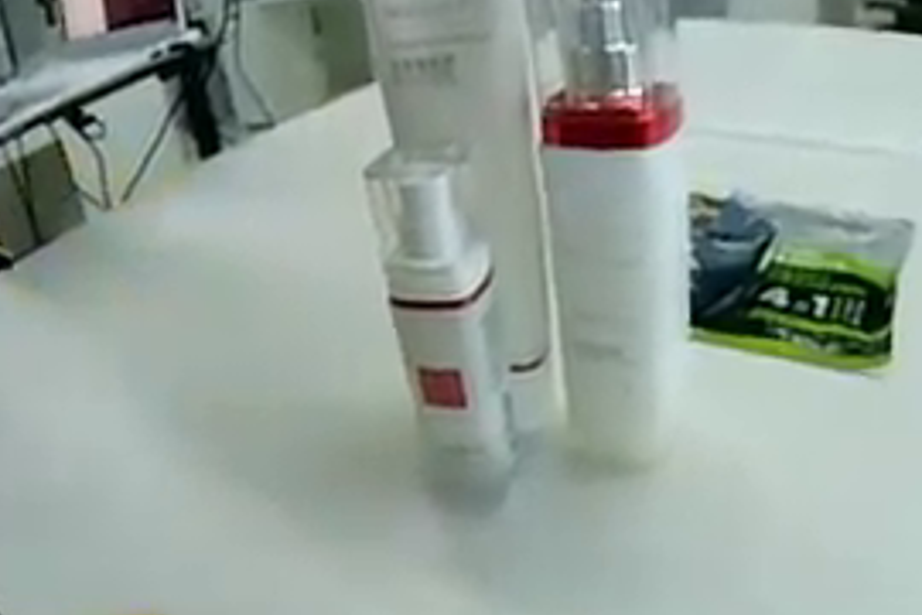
> On a mirror-reversed display of this view, which side of the green packet at (797, 281) would the small bottle at (438, 271) show up on, left or right?
a) left
b) right
b
> If the gripper were lined up over the small bottle at (438, 271) but meant to reach the green packet at (797, 281), which way should it shift in the image, left or right?
a) left
b) right
b
> Using a depth slice that isolates whichever of the green packet at (797, 281) and the small bottle at (438, 271) is nearer, would the slice contain the small bottle at (438, 271)?
a) no
b) yes
b
